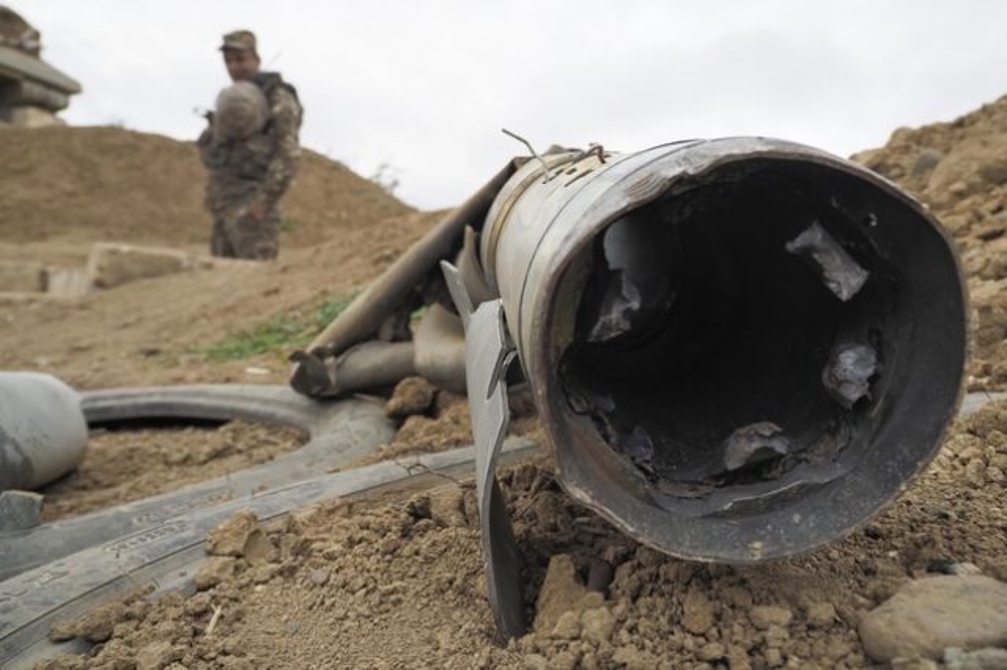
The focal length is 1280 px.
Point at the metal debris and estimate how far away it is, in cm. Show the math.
Pixel: (829, 261)
Edge pixels: (801, 233), (859, 290)
Size in the image = sqrt((859 - 801)^2 + (290 - 233)^2) = 81 px
Actual size ≈ 5.6 cm
Depth = focal length * actual size / size in the image = 1280 * 5.6 / 81 = 88.5 cm
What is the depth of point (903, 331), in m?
0.89
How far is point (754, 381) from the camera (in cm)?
99.5
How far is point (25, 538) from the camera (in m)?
1.21
